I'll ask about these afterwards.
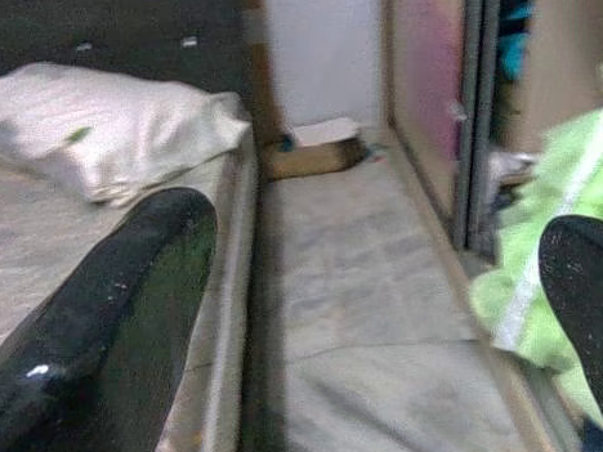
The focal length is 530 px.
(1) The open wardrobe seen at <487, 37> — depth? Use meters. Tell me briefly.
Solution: Somewhere near 0.940 m.
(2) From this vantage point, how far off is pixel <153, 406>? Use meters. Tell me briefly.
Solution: Maybe 0.082 m.
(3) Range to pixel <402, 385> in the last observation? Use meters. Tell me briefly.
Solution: About 1.009 m.
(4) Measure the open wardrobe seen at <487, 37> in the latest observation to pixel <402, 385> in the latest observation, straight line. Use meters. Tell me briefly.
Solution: Just about 0.680 m.
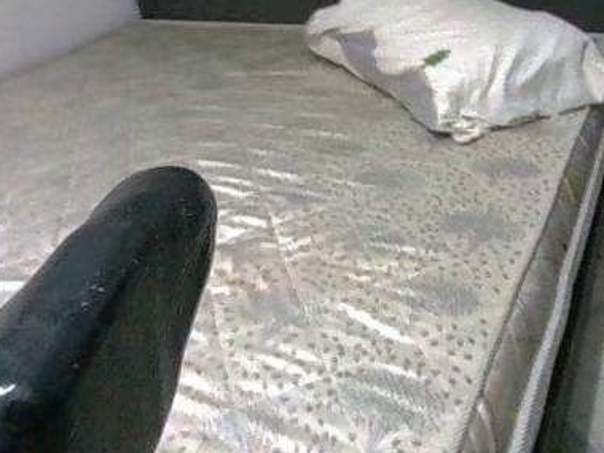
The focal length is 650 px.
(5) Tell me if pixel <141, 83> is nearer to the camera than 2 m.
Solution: Yes.
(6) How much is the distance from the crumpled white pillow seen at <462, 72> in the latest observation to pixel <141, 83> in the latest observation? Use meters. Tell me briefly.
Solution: The distance is about 0.716 m.
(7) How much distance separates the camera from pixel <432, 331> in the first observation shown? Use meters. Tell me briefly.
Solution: About 1.105 m from the camera.
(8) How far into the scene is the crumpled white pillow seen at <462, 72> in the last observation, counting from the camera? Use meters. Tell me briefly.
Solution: Roughly 0.955 m from the viewpoint.
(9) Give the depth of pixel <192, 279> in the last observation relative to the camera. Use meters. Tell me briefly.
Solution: It's roughly 0.097 m from the lens.
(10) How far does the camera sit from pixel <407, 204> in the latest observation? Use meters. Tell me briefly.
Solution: Estimated at 0.847 m.
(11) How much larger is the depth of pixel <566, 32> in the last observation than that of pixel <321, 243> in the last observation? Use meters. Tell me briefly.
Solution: About 0.190 m further away.
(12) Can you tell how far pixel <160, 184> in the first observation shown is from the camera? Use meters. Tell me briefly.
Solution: Maybe 0.977 m.
